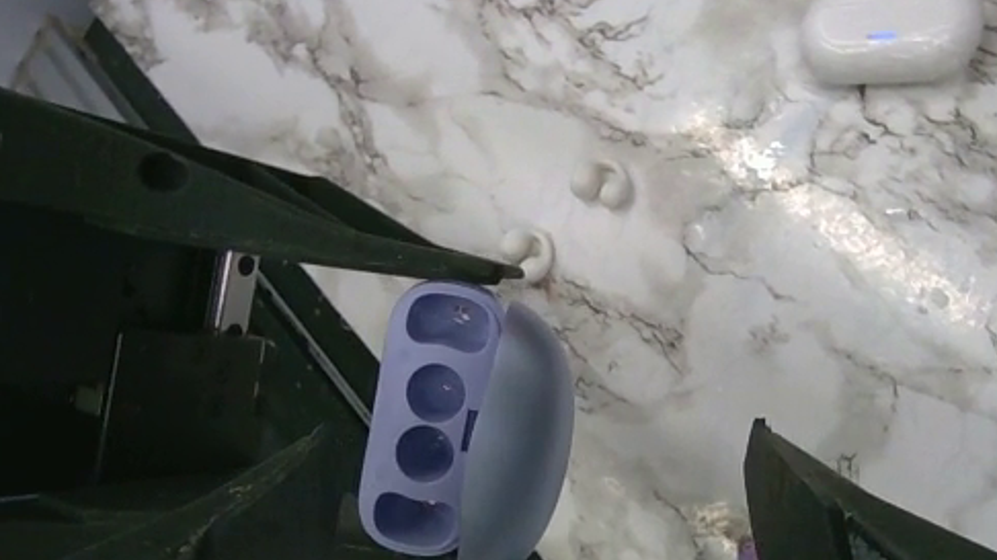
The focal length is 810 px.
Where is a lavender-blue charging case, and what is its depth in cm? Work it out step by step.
Location: (470, 440)
Edges: (450, 550), (495, 297)
Size in pixels = √((495 - 450)² + (550 - 297)²) = 257 px
Real size ≈ 5.7 cm
Depth = focal length × real size / size in pixels = 810 × 5.7 / 257 = 18.0 cm
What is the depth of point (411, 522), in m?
0.184
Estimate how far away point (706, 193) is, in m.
0.351
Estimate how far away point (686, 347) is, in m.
0.347
